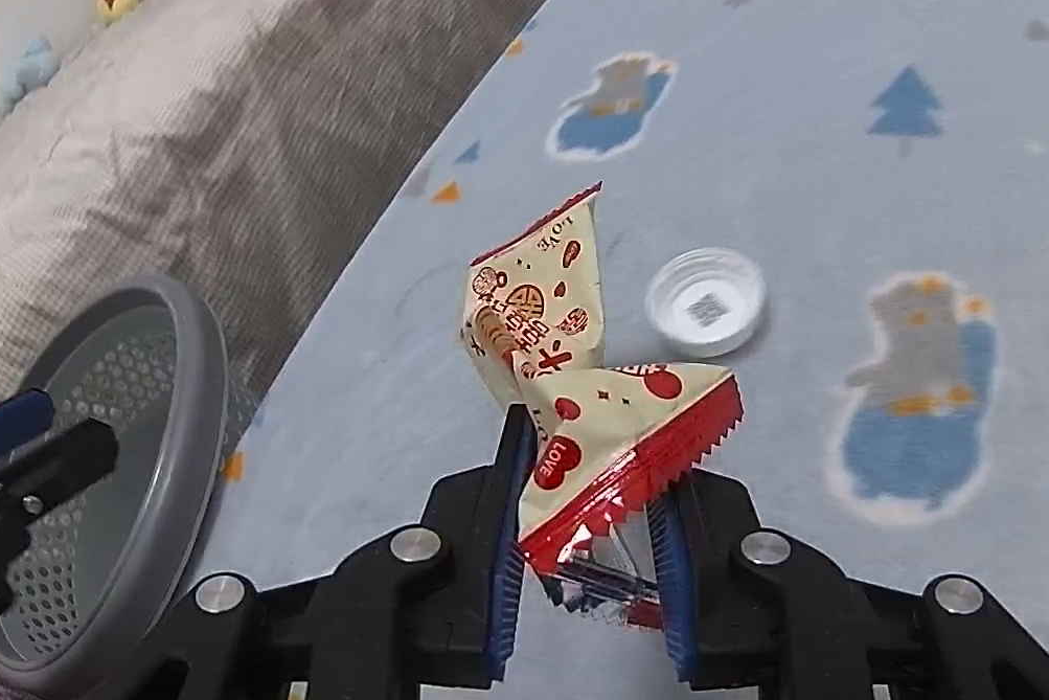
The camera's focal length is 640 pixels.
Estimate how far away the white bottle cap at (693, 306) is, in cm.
21.9
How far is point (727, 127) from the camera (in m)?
0.286
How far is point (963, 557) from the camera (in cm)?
14.3
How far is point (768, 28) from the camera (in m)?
0.330
